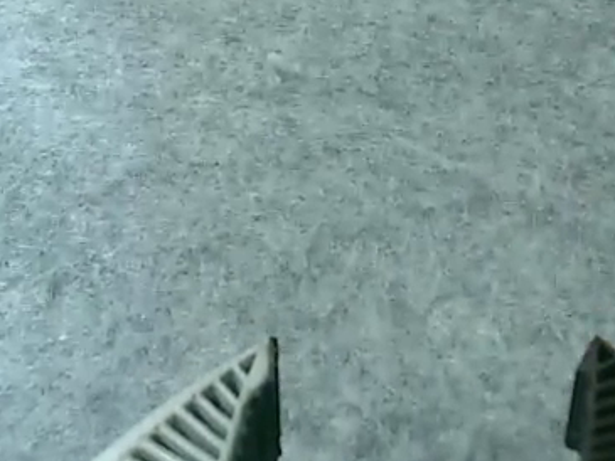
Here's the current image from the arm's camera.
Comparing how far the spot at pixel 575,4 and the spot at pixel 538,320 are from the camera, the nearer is the spot at pixel 538,320.
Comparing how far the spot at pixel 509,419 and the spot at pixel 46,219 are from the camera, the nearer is the spot at pixel 509,419.
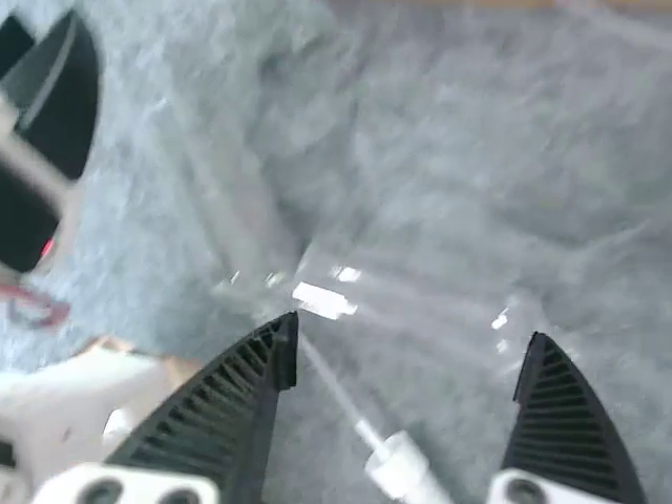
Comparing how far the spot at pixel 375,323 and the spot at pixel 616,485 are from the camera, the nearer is the spot at pixel 616,485.
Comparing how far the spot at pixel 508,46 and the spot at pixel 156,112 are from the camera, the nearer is the spot at pixel 508,46.
